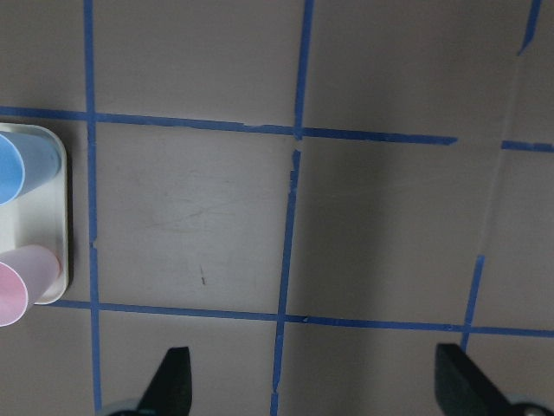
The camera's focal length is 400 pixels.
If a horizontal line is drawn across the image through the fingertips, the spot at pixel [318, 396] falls below it.
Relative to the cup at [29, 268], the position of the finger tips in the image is lower.
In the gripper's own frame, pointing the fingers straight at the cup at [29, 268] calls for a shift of 28.9 cm left and 3.8 cm down.
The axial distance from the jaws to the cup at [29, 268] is 27.5 cm.
